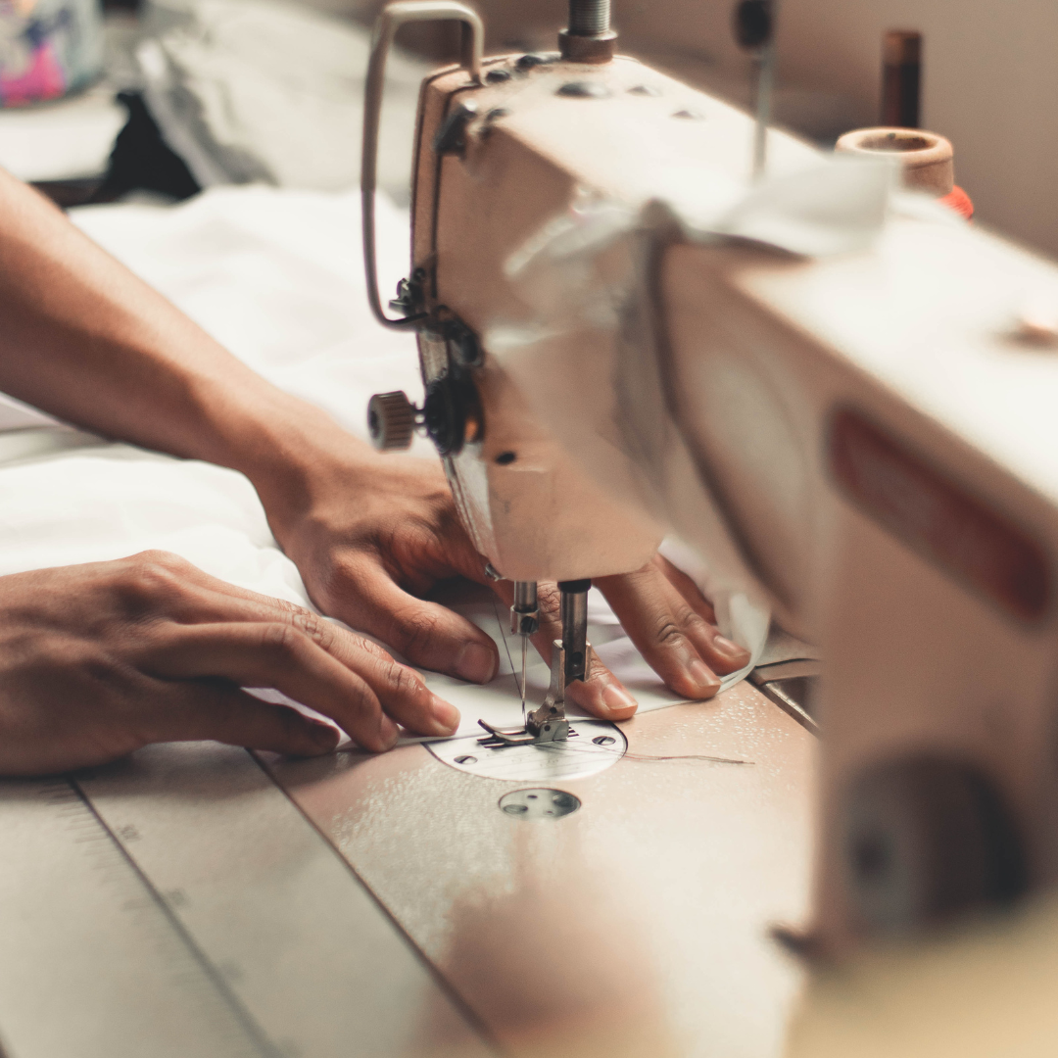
Can you tell me whether the metal throat plate at (539, 755) or pixel (697, 444) is closer to the camera?
Pixel (697, 444)

Can you tell how far the presser foot at (544, 714) is from the camera? Report lengths in inches.
21.7 inches

Can you tell how far the sewing machine needle at (524, 678) is from the camera? Report lengths in inches.
22.3 inches

From the camera's point of view, which is nearer: pixel (948, 575) or pixel (200, 595)?
Pixel (948, 575)

How far is the sewing machine needle at (524, 678) to the presser foot at (544, 714)? Report lengths in inches.
0.7 inches

Need depth of pixel (172, 614) from the camera. Report lengths in inches.
21.2 inches

I'm wondering how far pixel (948, 575) is from pixel (200, 595). Report lengths in inches.
9.8 inches

